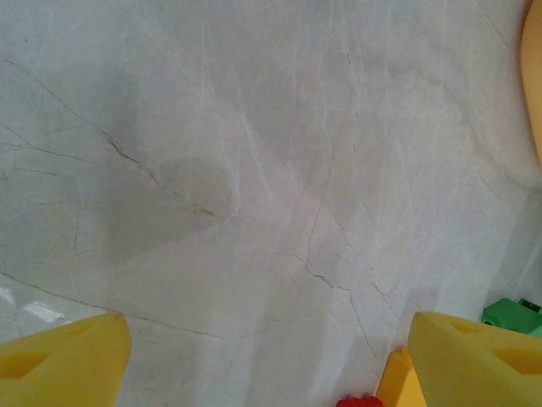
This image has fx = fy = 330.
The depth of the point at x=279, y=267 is fifteen centimetres.
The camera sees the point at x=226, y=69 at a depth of twelve centimetres.
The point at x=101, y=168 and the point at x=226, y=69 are six centimetres apart.
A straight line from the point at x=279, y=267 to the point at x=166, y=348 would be six centimetres long.
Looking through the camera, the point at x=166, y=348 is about fourteen centimetres away.
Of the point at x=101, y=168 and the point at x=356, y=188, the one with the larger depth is the point at x=356, y=188.
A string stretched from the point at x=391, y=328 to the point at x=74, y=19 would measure twenty-two centimetres.
